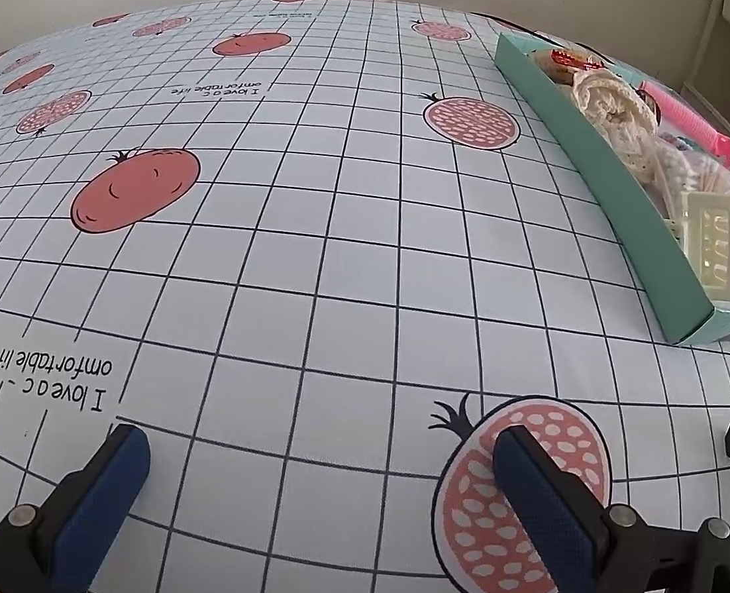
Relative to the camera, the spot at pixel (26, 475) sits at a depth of 90 millimeters.
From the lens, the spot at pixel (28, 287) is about 135 millimeters away.
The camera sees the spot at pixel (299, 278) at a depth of 149 millimeters.
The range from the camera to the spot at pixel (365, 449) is 113 millimeters.
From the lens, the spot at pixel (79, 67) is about 302 millimeters away.
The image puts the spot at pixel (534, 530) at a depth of 83 millimeters.
